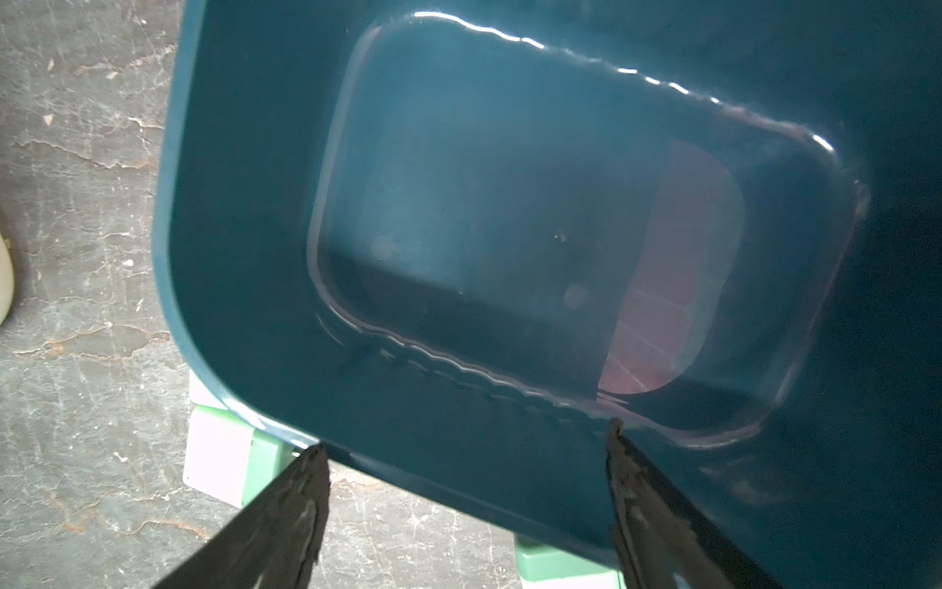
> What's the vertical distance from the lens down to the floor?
6.1 inches
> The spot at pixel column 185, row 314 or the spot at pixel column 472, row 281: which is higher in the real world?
the spot at pixel column 185, row 314
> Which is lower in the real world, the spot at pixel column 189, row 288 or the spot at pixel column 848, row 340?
the spot at pixel column 848, row 340
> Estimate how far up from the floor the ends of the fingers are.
2.6 inches
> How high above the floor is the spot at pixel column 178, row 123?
2.5 inches
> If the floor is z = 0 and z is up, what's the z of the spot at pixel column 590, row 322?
0.0 inches
